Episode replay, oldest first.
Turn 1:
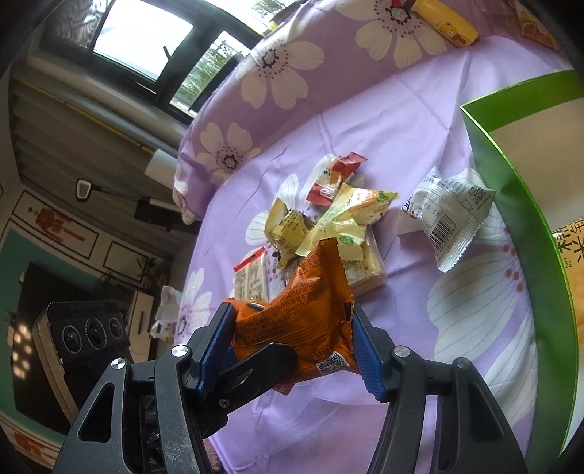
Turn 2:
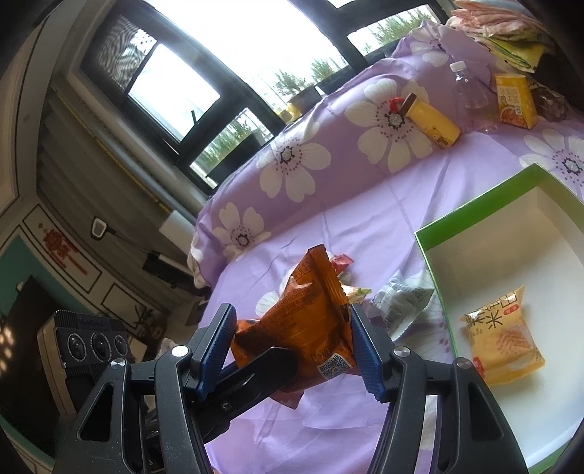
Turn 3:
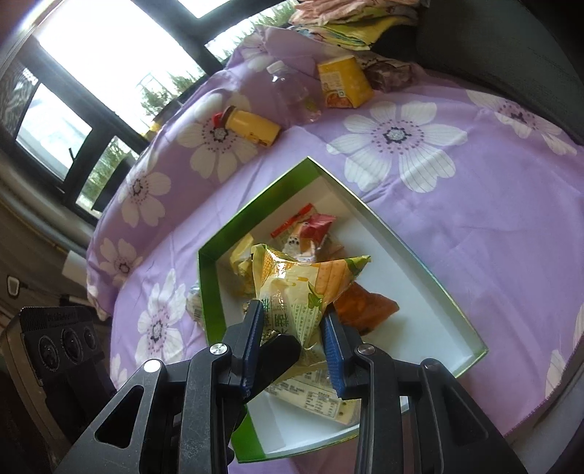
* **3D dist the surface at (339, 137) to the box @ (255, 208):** 0.216 m
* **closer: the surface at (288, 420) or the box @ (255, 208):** the surface at (288, 420)
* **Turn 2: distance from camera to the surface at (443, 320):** 0.199 m
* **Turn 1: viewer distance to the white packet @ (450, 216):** 0.122 m
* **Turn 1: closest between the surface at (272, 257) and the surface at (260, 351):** the surface at (260, 351)
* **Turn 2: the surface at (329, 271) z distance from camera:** 0.110 m
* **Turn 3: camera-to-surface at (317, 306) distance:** 0.109 m
